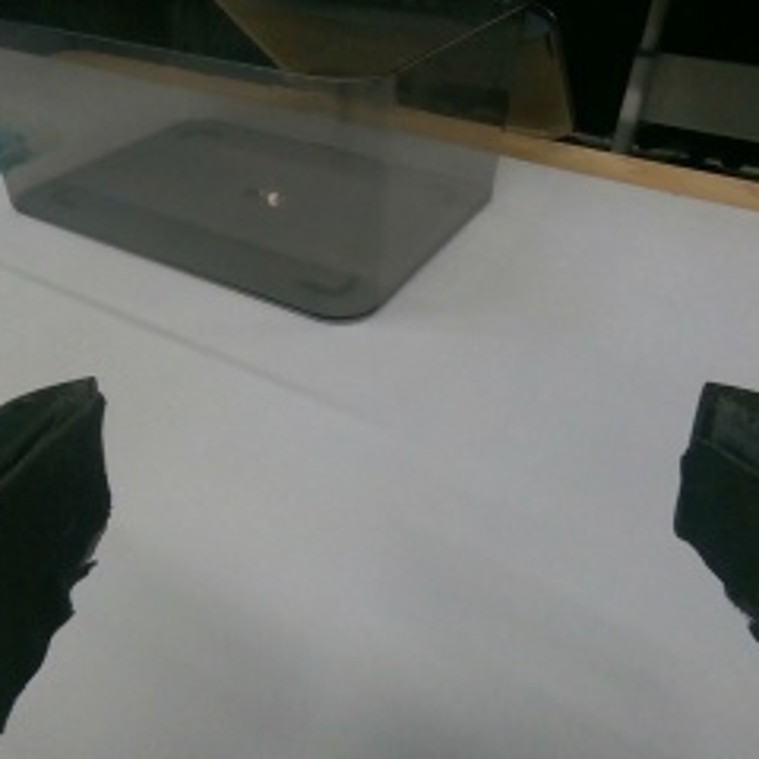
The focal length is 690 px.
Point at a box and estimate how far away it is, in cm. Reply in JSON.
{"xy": [251, 137], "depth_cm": 25.4}
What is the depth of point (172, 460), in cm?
22.8
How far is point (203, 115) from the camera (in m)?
0.259
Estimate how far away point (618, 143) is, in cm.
156.4
